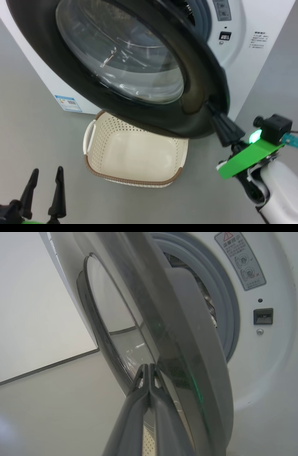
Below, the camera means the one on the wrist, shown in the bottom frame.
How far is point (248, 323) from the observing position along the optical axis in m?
0.216

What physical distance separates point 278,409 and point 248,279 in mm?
199

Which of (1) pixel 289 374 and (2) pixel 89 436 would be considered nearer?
(1) pixel 289 374

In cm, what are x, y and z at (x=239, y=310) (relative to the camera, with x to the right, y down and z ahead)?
(12.7, -4.7, 21.4)

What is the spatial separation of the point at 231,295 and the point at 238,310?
2.3 centimetres

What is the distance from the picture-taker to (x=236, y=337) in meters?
0.236

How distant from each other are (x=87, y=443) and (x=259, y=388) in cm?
68.8

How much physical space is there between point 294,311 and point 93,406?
0.884 meters

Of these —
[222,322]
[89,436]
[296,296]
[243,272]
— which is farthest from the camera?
[89,436]

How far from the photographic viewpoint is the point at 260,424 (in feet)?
0.867

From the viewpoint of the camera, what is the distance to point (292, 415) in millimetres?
221

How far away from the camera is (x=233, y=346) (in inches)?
9.74

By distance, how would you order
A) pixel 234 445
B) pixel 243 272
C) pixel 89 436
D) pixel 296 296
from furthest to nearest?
pixel 89 436, pixel 234 445, pixel 243 272, pixel 296 296

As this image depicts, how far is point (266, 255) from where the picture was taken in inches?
6.42

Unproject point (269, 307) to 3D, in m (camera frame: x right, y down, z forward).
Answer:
(0.150, -0.045, 0.189)

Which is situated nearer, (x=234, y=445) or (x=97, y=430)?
(x=234, y=445)

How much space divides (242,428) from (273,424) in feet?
0.208

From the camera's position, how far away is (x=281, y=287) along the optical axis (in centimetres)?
16.7

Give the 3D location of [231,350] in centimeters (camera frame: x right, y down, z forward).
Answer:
(13.6, 1.1, 25.2)

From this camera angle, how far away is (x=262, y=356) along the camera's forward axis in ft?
0.734

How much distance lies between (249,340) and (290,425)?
0.148 metres

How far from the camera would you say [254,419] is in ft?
0.880

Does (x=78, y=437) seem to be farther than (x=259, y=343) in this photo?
Yes
